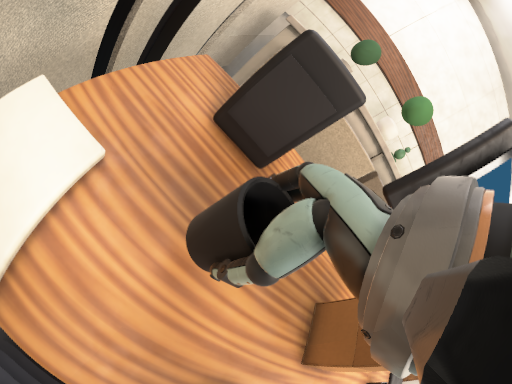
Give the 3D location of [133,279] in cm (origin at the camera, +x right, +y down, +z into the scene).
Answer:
(-11.5, 8.2, 15.0)

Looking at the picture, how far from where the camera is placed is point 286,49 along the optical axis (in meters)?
0.214

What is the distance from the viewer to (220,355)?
0.169m

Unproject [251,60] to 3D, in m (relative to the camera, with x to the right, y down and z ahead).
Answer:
(-0.029, -0.855, 1.105)

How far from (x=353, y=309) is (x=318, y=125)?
29.1 centimetres

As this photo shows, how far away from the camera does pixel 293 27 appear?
89.7 cm

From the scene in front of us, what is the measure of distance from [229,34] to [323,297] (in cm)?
142.7

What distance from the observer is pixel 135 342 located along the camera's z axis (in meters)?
0.121

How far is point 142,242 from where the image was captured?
0.565 feet

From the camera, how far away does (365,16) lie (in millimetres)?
1079

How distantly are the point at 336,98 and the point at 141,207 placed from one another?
0.273 metres

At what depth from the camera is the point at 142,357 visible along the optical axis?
0.384 feet

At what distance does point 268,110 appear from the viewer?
0.274 metres

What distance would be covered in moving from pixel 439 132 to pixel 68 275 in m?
2.580

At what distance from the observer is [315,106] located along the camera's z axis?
0.248 metres

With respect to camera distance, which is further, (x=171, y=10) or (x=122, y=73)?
(x=171, y=10)

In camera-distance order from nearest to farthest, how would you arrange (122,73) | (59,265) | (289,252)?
(289,252), (59,265), (122,73)

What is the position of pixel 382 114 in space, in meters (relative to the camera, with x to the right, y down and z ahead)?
(1.267, -0.776, 1.619)

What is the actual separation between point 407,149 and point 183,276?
187.6 centimetres

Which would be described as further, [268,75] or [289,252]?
[268,75]

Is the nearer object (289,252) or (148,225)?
(289,252)

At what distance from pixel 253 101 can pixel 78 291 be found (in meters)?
0.310

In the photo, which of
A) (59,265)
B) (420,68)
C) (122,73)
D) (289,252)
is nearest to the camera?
(289,252)
